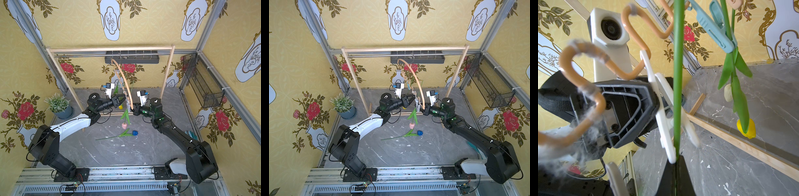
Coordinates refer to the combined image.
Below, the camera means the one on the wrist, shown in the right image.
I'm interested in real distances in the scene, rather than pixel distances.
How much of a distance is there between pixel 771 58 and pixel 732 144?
0.377 metres

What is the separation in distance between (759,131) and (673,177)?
0.348m

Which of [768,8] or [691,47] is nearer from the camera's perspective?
[768,8]

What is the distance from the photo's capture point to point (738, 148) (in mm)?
313

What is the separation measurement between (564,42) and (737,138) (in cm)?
80.3

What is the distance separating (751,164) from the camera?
10.70 inches

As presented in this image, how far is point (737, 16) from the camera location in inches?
16.05

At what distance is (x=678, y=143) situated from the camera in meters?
0.080

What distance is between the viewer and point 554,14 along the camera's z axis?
51.7cm

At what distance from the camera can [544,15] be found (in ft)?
1.659

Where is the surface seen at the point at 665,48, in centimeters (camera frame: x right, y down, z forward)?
(-2.0, -31.0, 75.2)

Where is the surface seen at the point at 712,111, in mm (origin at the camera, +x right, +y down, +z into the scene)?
(192, 53, 464)

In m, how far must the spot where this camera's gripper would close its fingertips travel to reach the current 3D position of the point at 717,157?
0.313

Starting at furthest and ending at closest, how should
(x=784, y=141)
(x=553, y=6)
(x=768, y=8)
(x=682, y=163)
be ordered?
(x=553, y=6), (x=768, y=8), (x=784, y=141), (x=682, y=163)

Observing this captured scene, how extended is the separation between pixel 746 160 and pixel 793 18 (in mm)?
413

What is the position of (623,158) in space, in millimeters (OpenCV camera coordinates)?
(-301, 377, 751)

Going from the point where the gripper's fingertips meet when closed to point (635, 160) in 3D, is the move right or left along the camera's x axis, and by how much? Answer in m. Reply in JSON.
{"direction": "left", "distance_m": 0.192}

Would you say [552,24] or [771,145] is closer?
[771,145]

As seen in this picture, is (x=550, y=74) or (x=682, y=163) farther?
(x=550, y=74)

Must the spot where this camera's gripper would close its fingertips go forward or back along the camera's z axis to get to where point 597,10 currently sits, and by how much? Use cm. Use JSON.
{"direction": "forward", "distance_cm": 2.6}

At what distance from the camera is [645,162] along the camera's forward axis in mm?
567

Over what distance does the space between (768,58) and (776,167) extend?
0.407 m

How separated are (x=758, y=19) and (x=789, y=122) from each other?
1.090ft

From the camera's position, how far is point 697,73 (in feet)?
2.502

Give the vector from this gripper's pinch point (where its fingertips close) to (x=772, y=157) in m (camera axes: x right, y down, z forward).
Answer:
(0.212, 0.063, 0.123)

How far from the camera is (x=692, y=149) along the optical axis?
16.53 inches

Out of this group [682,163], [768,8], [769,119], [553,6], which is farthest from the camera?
[553,6]
